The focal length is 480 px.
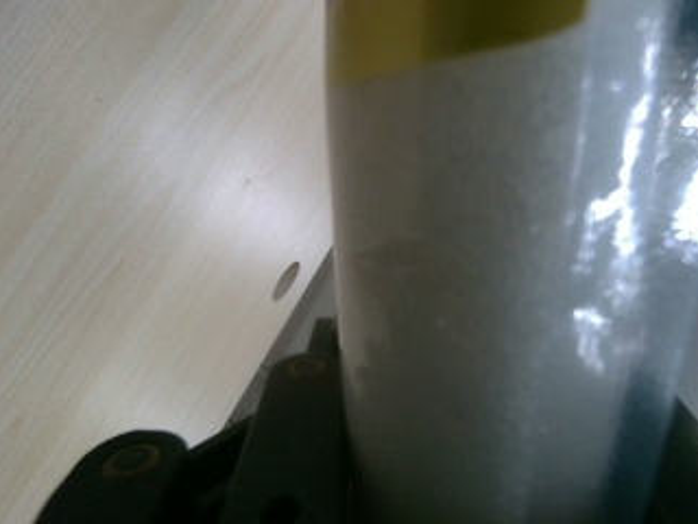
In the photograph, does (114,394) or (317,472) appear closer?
(317,472)

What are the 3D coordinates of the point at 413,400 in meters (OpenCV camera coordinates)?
(0.008, 0.018, 0.060)

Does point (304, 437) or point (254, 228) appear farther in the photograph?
point (254, 228)

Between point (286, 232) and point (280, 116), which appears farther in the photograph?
point (286, 232)

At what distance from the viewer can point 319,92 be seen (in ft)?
1.229

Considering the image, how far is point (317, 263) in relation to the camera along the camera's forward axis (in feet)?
2.012

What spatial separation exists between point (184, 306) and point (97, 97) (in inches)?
7.47

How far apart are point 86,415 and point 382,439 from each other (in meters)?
0.316

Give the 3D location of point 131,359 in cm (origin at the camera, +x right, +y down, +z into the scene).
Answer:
(-14.6, 6.6, 33.3)

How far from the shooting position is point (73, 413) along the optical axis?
0.997ft

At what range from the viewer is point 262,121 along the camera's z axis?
0.324 m

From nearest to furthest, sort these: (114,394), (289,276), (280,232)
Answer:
1. (114,394)
2. (280,232)
3. (289,276)

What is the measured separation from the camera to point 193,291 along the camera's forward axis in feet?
1.181

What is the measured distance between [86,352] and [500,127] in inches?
11.63

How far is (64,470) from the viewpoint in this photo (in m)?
0.329

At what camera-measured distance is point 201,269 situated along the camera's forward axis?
1.162 feet

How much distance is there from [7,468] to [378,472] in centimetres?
29.7

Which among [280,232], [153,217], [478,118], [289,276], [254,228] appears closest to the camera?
[478,118]

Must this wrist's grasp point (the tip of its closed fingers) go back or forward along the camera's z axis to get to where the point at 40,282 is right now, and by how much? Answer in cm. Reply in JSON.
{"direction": "forward", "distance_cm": 11.5}

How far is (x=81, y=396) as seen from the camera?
0.995 ft

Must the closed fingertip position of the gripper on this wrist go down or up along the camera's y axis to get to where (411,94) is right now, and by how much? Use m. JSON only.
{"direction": "up", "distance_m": 0.024}

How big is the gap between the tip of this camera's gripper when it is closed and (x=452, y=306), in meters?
0.057

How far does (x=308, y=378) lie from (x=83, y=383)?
27.0 centimetres

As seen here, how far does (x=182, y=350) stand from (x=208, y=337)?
35 millimetres

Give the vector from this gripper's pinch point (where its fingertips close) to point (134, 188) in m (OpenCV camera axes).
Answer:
(-0.126, -0.043, 0.138)

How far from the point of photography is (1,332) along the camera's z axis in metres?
0.223

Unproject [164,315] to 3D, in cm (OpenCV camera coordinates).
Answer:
(-12.8, 3.7, 34.2)
